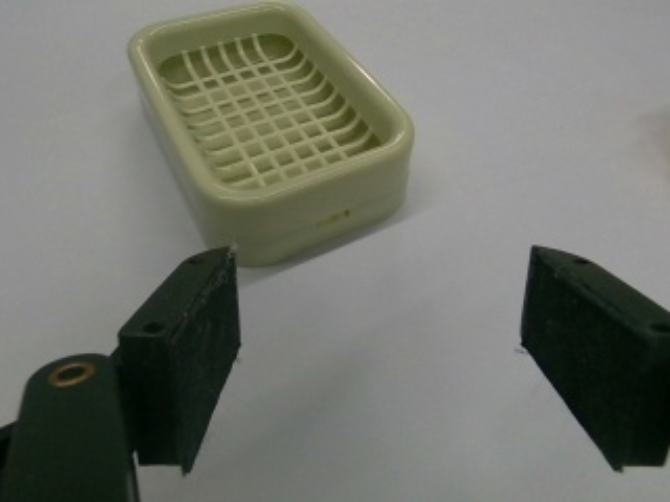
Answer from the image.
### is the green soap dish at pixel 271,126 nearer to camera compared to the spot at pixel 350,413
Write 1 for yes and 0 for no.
0

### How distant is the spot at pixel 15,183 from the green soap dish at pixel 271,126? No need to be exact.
Somewhere around 11 cm.

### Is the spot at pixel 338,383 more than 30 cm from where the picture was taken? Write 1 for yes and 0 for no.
0

